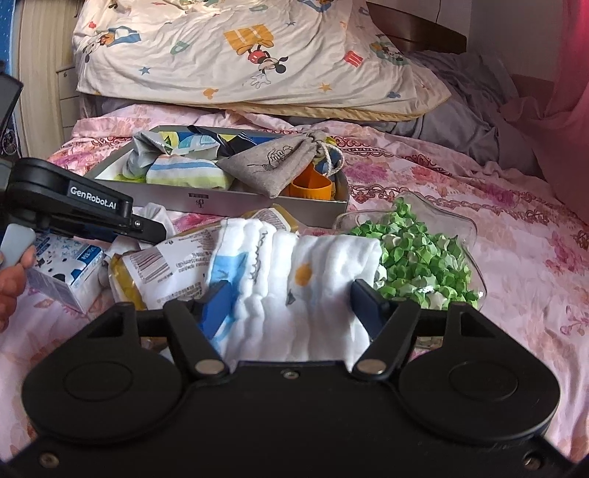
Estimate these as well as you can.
Measured point to point, the spot at (456, 180) and the folded white quilted cloth located at (295, 279) are 23.5in apart.
Between the folded white quilted cloth located at (295, 279) and the cartoon-print pillow located at (239, 55), the more distant from the lens is the cartoon-print pillow.
Measured point to point, the spot at (302, 76) and the cartoon-print pillow located at (239, 55) are 6.6in apart.
From the spot at (103, 272) to the spot at (387, 13) it is 62.1in.
